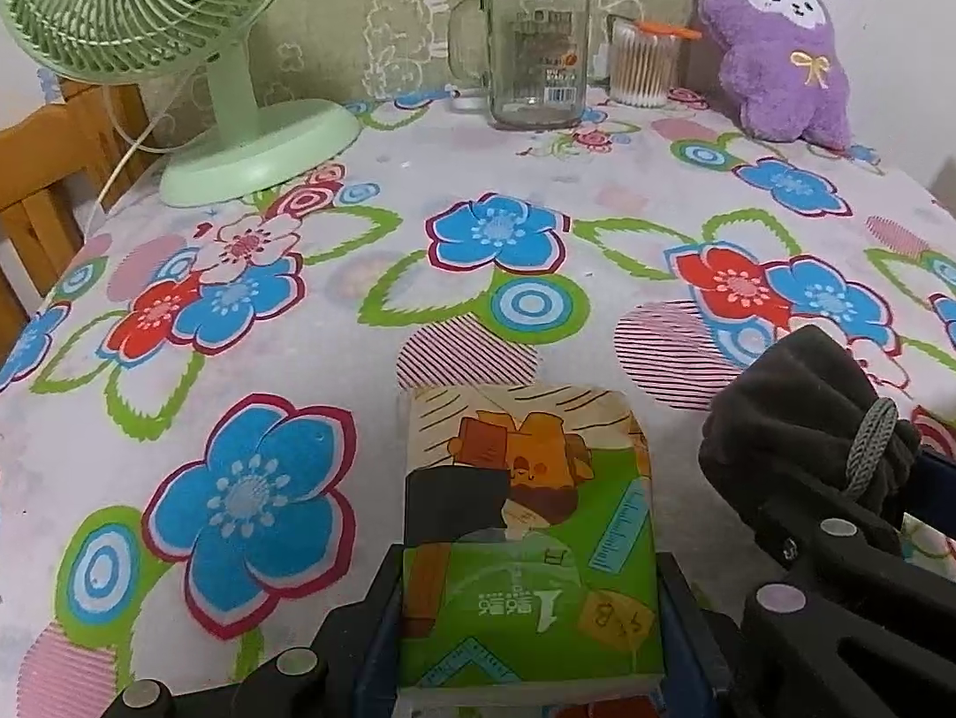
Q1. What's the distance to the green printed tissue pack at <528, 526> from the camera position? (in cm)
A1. The depth is 11 centimeters.

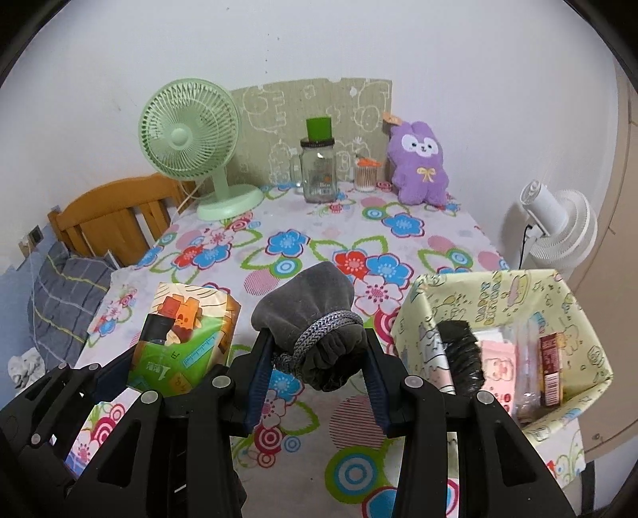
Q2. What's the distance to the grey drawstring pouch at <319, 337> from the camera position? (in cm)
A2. The depth is 10 centimeters.

